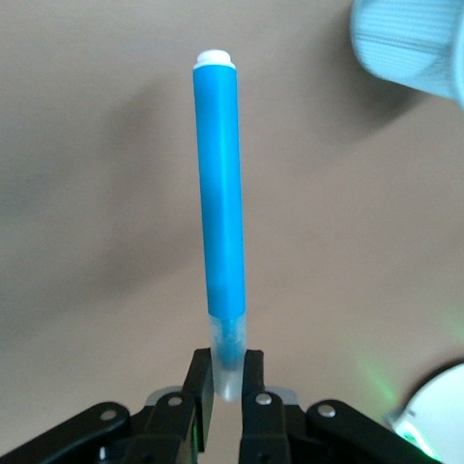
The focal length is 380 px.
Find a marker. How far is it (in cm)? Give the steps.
Pixel: (219, 222)
Edge pixels: (213, 50), (235, 400)
Span in the image = √((235 - 213)² + (400 - 50)²) = 351 px
True span ≈ 13.0 cm
Depth = focal length × true span / span in the image = 380 × 13.0 / 351 = 14.1 cm
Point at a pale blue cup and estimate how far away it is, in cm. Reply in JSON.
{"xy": [458, 57], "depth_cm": 16.6}
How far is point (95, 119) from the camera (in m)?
0.225
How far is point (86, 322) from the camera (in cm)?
29.9
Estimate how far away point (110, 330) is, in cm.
31.1
